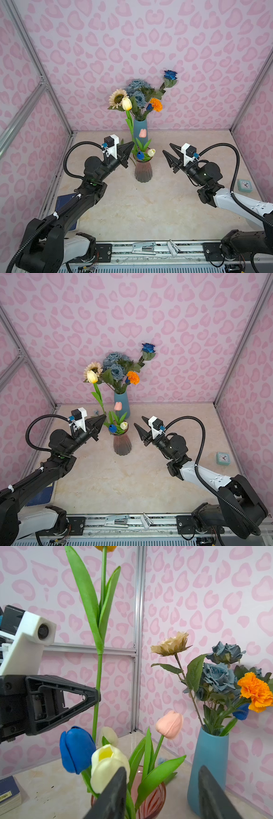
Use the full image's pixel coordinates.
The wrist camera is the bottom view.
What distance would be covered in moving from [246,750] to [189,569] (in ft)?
2.10

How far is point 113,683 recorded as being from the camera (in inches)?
32.32

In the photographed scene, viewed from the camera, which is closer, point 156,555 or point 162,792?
point 162,792

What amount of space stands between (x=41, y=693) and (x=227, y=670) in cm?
35.7

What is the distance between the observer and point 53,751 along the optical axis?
716 mm

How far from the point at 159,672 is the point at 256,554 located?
1.647 ft

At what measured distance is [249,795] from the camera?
43.7 cm

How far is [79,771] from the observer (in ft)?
0.56

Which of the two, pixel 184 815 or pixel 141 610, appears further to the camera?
pixel 141 610

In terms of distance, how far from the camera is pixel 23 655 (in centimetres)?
22.2

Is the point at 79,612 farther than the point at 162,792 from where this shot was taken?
Yes

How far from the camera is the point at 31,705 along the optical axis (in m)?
0.20

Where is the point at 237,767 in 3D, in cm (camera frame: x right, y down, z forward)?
(32.9, 26.0, 46.4)

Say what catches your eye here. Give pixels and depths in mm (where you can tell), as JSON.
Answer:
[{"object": "cream tulip", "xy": [108, 762], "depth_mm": 128}, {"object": "pink ribbed glass vase", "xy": [152, 802]}, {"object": "pink tulip", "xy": [169, 723], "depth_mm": 233}, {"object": "blue tulip", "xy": [76, 749], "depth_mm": 169}]

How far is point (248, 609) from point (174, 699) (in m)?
0.41

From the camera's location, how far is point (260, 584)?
0.40 metres

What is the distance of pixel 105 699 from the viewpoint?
80.9 centimetres

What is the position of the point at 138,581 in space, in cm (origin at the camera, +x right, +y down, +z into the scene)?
(1.7, -45.8, 78.1)
